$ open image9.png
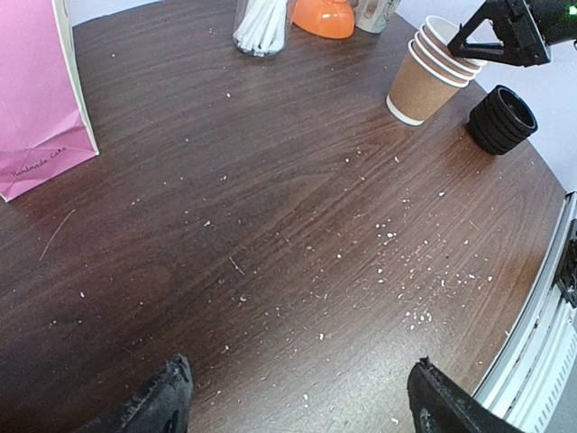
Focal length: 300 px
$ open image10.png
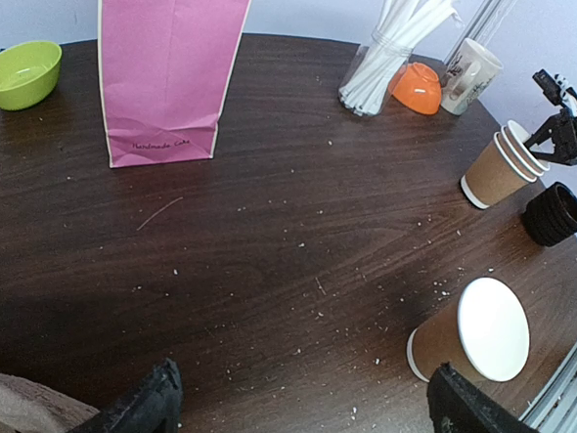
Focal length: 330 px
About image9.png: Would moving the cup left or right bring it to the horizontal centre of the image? left
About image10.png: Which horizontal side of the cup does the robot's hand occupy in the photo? left
